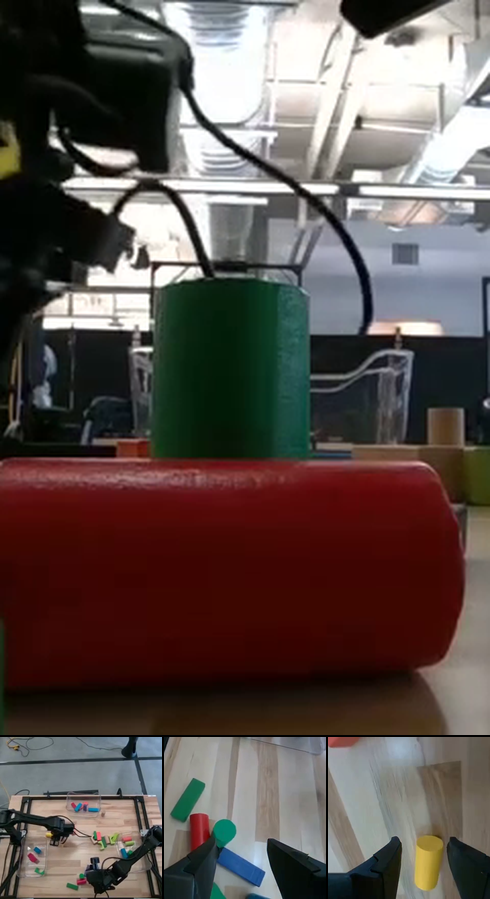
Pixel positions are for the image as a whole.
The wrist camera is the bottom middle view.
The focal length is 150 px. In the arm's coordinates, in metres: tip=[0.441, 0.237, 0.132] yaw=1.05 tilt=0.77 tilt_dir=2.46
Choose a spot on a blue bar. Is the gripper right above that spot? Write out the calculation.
Blue bar: pixel (240, 866)
Spot straight below the gripper: (224, 861)
Offset right in the image ≈ 0.023 m
Offset up in the image ≈ -0.006 m
Image right, in the arm's axes = (cos(yaw), sin(yaw)) = (cos(1.05), sin(1.05)) = (0.498, 0.867)
Image up, in the arm's axes = (-sin(yaw), cos(yaw)) = (-0.867, 0.498)
Move = offset right · image right + offset up · image up = 0.023 · (0.498, 0.867) + (-0.006) · (-0.867, 0.498) = (0.017, 0.017) m
Target = tip + move = (0.441, 0.237) + (0.017, 0.017) = (0.458, 0.254) m
Length of the move = √(0.017² + 0.017²) = 0.024 m
Lined up (within 0.02 m)? 0.024 ≥ 0.02, so no
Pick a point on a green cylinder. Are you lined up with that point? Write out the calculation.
Green cylinder: pixel (224, 831)
Spot straight below the gripper: (224, 861)
Offset right in the image ≈ -0.007 m
Offset up in the image ≈ 0.032 m
Image right, in the arm's axes = (cos(yaw), sin(yaw)) = (cos(1.05), sin(1.05)) = (0.498, 0.867)
Image up, in the arm's axes = (-sin(yaw), cos(yaw)) = (-0.867, 0.498)
Move = offset right · image right + offset up · image up = -0.007 · (0.498, 0.867) + 0.032 · (-0.867, 0.498) = (-0.031, 0.010) m
Target = tip + move = (0.441, 0.237) + (-0.031, 0.010) = (0.410, 0.247) m
Length of the move = √((-0.031)² + 0.010²) = 0.033 m
Lined up (within 0.02 m)? 0.033 ≥ 0.02, so no
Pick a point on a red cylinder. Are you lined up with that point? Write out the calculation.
Red cylinder: pixel (199, 829)
Spot straight below the gripper: (224, 861)
Offset right in the image ≈ -0.040 m
Offset up in the image ≈ 0.043 m
Image right, in the arm's axes = (cos(yaw), sin(yaw)) = (cos(1.05), sin(1.05)) = (0.498, 0.867)
Image up, in the arm's axes = (-sin(yaw), cos(yaw)) = (-0.867, 0.498)
Move = offset right · image right + offset up · image up = -0.040 · (0.498, 0.867) + 0.043 · (-0.867, 0.498) = (-0.057, -0.013) m
Target = tip + move = (0.441, 0.237) + (-0.057, -0.013) = (0.384, 0.224) m
Length of the move = √((-0.057)² + (-0.013)²) = 0.058 m
Lined up (within 0.02 m)? 0.058 ≥ 0.02, so no
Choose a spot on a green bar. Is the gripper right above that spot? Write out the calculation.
Green bar: pixel (187, 799)
Spot straight below the gripper: (224, 861)
Offset right in the image ≈ -0.062 m
Offset up in the image ≈ 0.095 m
Image right, in the arm's axes = (cos(yaw), sin(yaw)) = (cos(1.05), sin(1.05)) = (0.498, 0.867)
Image up, in the arm's axes = (-sin(yaw), cos(yaw)) = (-0.867, 0.498)
Move = offset right · image right + offset up · image up = -0.062 · (0.498, 0.867) + 0.095 · (-0.867, 0.498) = (-0.113, -0.006) m
Target = tip + move = (0.441, 0.237) + (-0.113, -0.006) = (0.328, 0.231) m
Length of the move = √((-0.113)² + (-0.006)²) = 0.113 m
Lined up (within 0.02 m)? 0.113 ≥ 0.02, so no
